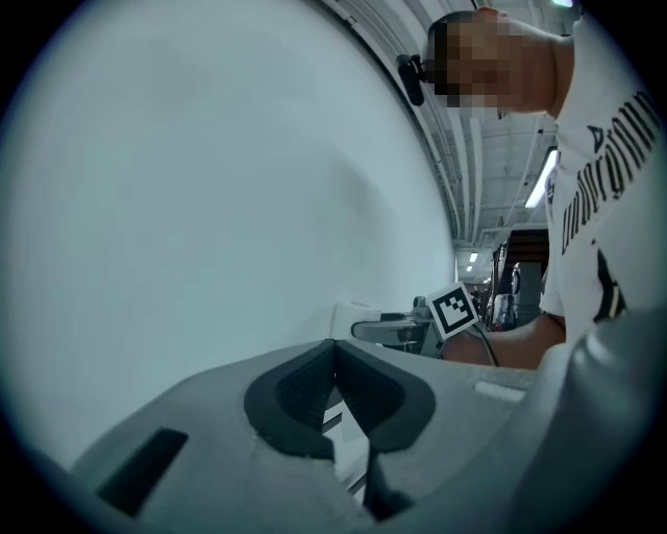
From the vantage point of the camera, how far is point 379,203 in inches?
18.77

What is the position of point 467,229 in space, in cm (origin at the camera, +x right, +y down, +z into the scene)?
(259.4, -64.7, 246.9)

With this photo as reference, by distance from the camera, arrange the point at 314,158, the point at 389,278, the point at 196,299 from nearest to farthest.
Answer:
the point at 196,299 → the point at 314,158 → the point at 389,278

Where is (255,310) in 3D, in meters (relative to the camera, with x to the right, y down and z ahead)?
(-0.108, 0.066, 0.202)

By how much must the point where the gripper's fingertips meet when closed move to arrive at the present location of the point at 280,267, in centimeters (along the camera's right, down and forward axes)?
(-8.8, -4.7, 12.3)

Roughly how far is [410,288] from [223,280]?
740mm

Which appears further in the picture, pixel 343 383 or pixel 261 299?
pixel 261 299

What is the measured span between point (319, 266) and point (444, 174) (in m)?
1.86

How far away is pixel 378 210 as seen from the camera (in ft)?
1.54

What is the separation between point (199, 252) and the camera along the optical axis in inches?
5.95

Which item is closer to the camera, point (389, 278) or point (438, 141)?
point (389, 278)

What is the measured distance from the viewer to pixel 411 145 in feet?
2.79

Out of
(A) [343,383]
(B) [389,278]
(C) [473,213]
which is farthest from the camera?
(C) [473,213]

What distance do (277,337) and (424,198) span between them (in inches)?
47.34

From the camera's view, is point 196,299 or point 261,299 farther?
point 261,299

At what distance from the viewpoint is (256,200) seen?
0.20m

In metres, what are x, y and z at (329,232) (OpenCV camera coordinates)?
(-0.007, -0.063, 0.311)

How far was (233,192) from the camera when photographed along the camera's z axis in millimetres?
178

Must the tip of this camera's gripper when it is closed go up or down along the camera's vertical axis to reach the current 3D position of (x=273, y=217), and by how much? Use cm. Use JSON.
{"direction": "up", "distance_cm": 12.2}

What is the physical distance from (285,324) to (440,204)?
2085mm

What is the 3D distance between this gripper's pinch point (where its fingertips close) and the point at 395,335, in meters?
0.14

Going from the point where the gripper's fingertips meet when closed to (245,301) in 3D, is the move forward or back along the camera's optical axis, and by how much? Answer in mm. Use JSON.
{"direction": "forward", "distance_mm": 82}

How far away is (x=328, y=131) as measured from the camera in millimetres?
307

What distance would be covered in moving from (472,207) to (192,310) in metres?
3.00

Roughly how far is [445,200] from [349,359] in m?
2.70

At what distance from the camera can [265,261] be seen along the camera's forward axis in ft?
0.70

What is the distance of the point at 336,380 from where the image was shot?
0.316ft
